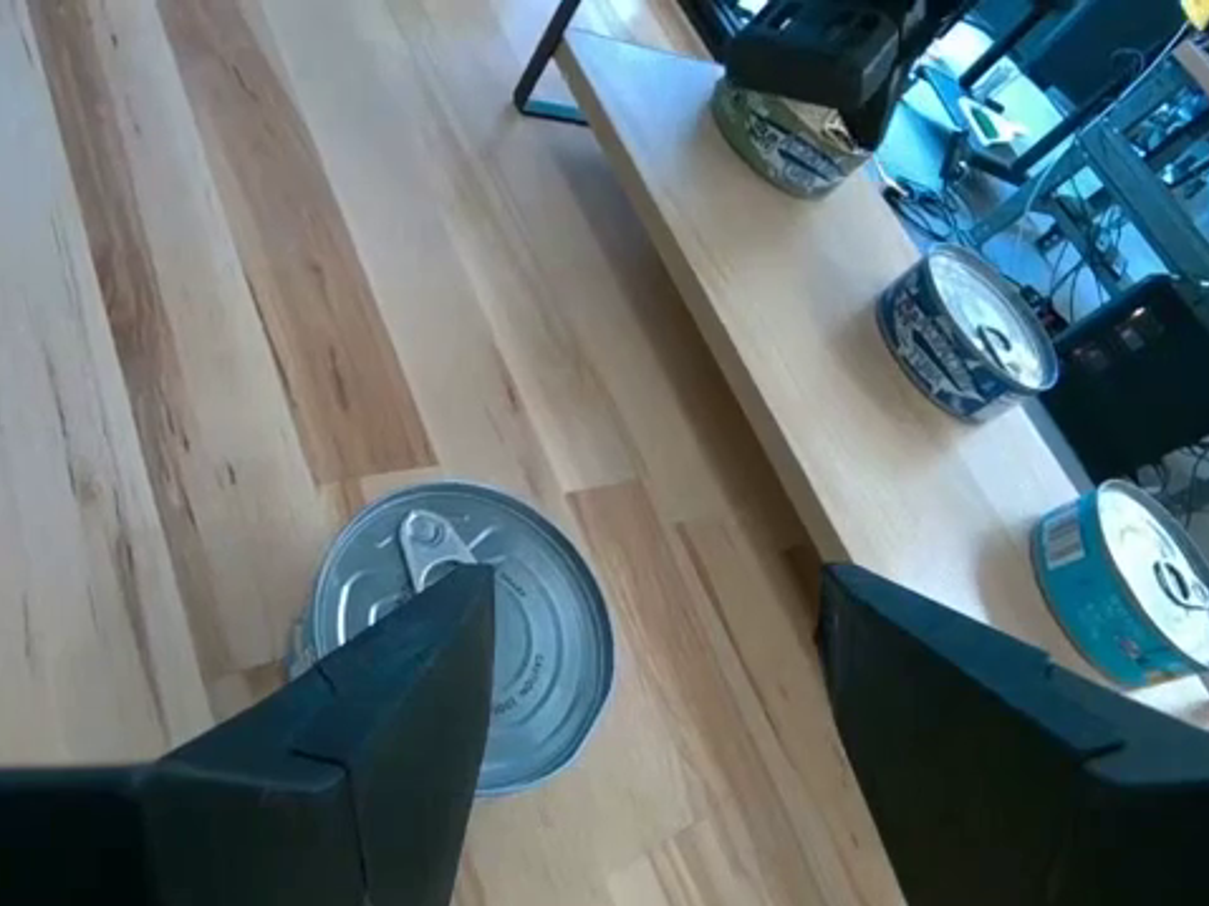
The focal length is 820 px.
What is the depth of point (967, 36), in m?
3.434
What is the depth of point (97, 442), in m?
0.222
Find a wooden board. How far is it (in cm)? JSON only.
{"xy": [925, 490], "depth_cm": 34.2}
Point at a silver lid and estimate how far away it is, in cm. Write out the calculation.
Pixel: (988, 311)
Edge pixels: (932, 250), (1051, 384)
Apparent span = √((1051 - 932)² + (384 - 250)²) = 179 px
True span ≈ 8.4 cm
Distance = focal length · true span / apparent span = 820 · 8.4 / 179 = 38.5 cm
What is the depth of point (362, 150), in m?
0.336
